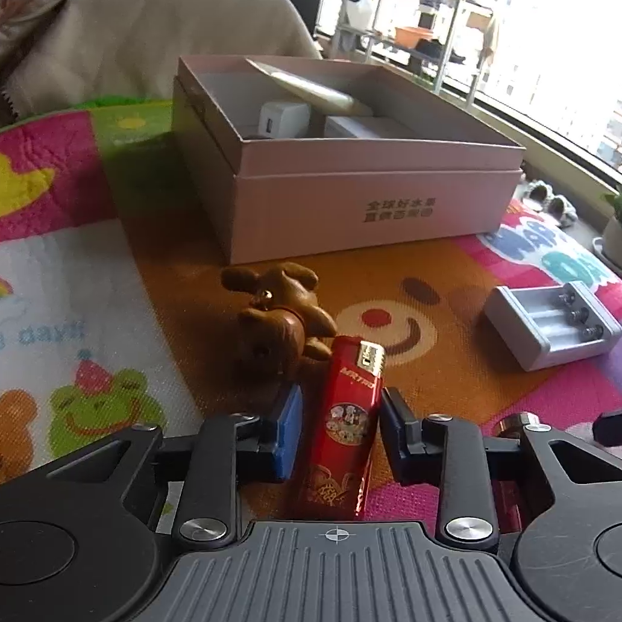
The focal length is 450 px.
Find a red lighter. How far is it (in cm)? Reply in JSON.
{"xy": [335, 483], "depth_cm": 11.8}
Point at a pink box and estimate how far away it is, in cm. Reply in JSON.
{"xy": [275, 197], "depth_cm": 21.5}
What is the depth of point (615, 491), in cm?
6.0
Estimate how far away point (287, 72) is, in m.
0.35
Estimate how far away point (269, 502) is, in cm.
13.5
